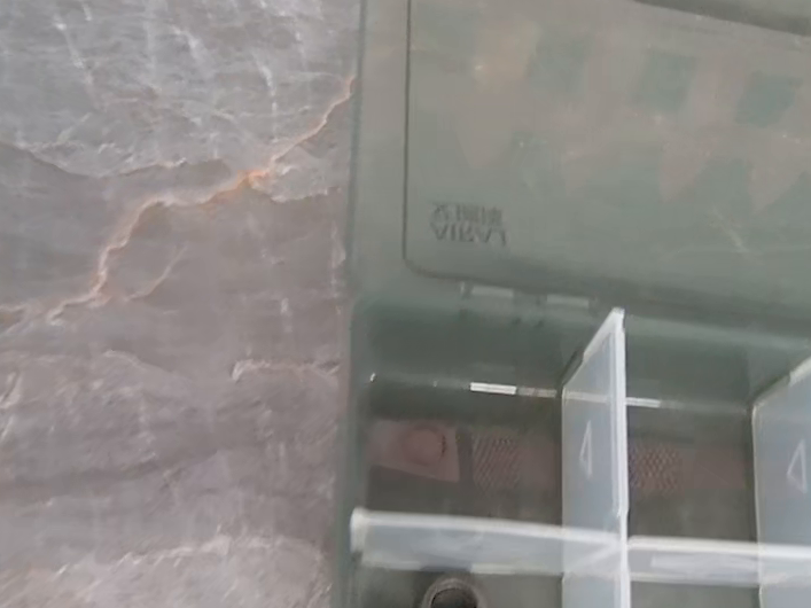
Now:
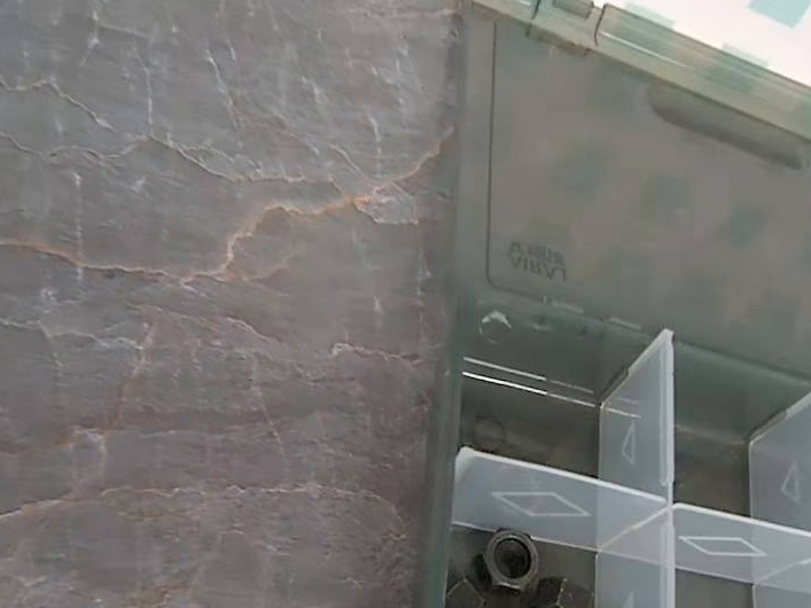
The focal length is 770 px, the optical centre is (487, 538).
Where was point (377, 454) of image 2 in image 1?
[294, 492]
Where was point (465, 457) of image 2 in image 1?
[359, 521]
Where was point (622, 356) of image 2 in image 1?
[573, 339]
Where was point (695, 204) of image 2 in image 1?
[679, 107]
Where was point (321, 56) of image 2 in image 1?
out of view
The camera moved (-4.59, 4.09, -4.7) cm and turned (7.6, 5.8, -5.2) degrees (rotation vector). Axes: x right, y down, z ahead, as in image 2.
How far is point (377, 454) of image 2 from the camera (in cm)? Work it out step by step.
Same point in image 1: (294, 492)
Lens distortion: small
With the camera's turn undone = (294, 492) rotated by (-7.6, -5.8, 5.2) degrees = (209, 573)
Shift in x = 209 - 377 = -168 px
Pixels from centre = 209 - 487 = -278 px
Depth = (focal length * move right - pixels from centre * move ahead) / shift = (770 * (-4.59) - (-278) * (-4.7)) / (-168) = (-3534.3 - 1306.6) / (-168) = -4840.9 / (-168) = 28.8 cm
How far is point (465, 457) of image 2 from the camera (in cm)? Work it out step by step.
Same point in image 1: (359, 521)
Lens distortion: small
With the camera's turn undone = (359, 521) rotated by (-7.6, -5.8, 5.2) degrees = (274, 609)
Shift in x = 274 - 465 = -191 px
Pixels from centre = 274 - 487 = -213 px
Depth = (focal length * move right - pixels from centre * move ahead) / shift = (770 * (-4.59) - (-213) * (-4.7)) / (-191) = (-3534.3 - 1001.1) / (-191) = -4535.4 / (-191) = 23.7 cm
